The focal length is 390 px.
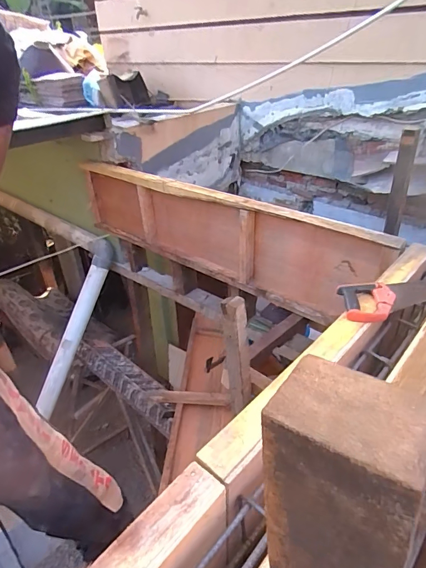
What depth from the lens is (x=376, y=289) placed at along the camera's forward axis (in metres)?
0.97

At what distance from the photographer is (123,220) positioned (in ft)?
6.83

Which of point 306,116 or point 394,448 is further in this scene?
point 306,116

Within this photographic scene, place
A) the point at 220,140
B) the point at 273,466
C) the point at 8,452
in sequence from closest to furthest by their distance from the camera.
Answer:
1. the point at 273,466
2. the point at 8,452
3. the point at 220,140

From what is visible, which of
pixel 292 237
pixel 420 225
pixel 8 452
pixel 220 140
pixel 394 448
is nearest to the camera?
pixel 394 448

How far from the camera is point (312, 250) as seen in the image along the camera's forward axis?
4.633 feet

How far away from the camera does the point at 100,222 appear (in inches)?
88.27

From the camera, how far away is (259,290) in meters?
1.65

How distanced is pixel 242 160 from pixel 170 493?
2305 millimetres

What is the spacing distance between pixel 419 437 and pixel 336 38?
1901mm

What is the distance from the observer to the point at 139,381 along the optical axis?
8.055ft

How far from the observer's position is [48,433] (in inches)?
26.45

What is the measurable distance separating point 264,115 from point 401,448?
8.006 feet

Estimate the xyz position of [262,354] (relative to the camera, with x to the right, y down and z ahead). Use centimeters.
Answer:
(17.1, 24.1, 133.4)

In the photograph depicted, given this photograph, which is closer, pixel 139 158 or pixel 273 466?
pixel 273 466

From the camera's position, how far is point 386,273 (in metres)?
1.06

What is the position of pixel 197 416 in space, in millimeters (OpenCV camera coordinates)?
(-88, 737, 2161)

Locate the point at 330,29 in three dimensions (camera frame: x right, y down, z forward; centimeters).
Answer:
(53.1, -115.1, 175.6)

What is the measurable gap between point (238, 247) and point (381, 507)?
1.49 metres

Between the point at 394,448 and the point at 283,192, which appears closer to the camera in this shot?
the point at 394,448

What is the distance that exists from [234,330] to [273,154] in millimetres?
1630

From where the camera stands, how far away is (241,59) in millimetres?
2241

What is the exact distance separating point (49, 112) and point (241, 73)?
125.1 cm
